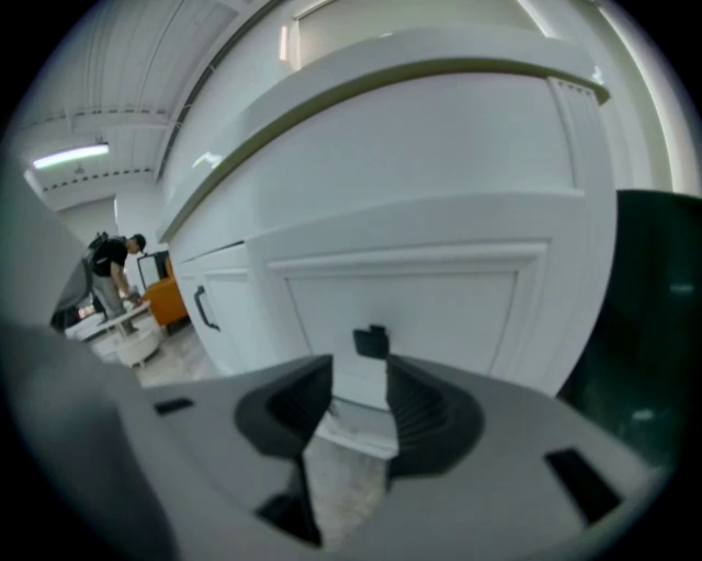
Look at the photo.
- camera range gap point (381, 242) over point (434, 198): 0.8 inches.
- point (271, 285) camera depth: 6.7 inches.
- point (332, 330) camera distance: 6.2 inches.
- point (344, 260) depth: 4.8 inches.
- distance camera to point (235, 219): 6.8 inches.
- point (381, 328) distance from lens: 5.3 inches.
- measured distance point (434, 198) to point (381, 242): 1.7 inches.
